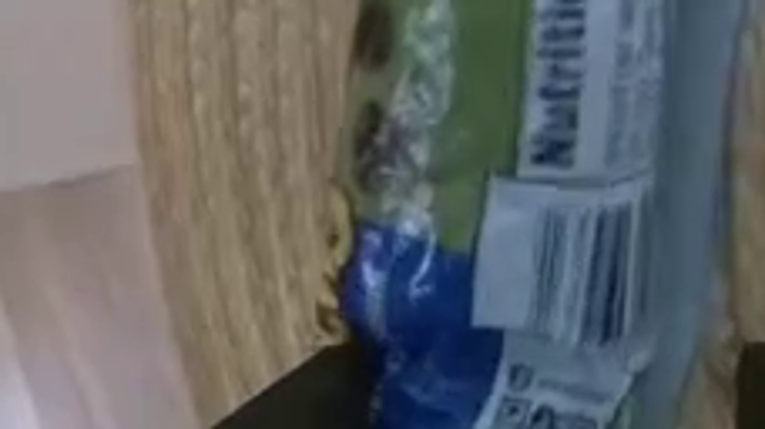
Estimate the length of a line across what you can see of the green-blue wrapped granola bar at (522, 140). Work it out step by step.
Real size ≈ 3.3 cm
Edge pixels: (358, 110), (721, 177)
Size in pixels = √((721 − 358)² + (177 − 110)²) = 369 px
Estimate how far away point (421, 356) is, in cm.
9.2
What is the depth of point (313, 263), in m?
0.120
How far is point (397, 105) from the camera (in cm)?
8.8
